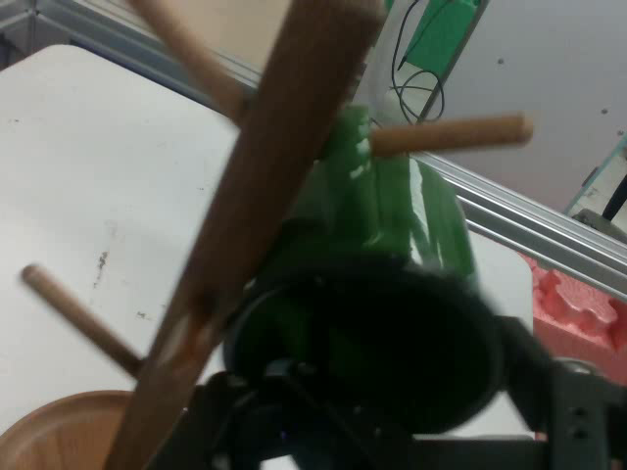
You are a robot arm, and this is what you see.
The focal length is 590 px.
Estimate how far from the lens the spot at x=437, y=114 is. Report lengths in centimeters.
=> 101.4
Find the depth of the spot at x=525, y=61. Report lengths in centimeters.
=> 92.7
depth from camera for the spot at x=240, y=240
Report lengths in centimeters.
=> 15.4
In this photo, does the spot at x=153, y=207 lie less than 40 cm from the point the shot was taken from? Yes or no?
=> no
